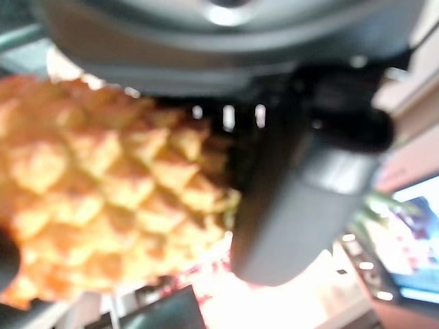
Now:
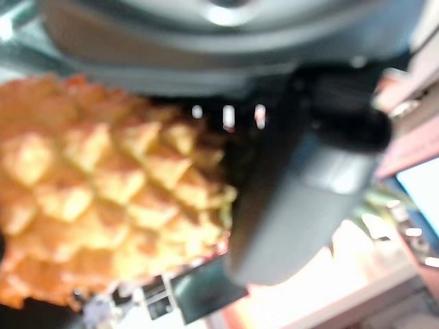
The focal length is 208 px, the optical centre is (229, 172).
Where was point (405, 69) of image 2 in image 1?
on the gripper
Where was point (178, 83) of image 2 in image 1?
on the gripper
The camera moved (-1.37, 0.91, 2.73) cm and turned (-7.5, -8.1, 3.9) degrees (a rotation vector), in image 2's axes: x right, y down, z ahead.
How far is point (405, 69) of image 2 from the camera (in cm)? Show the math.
Match in image 1: it moves with the camera, so can't triangulate
Depth by eye ~ 6.0 cm
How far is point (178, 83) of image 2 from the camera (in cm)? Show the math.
Match in image 1: it moves with the camera, so can't triangulate
Depth by eye ~ 6.1 cm
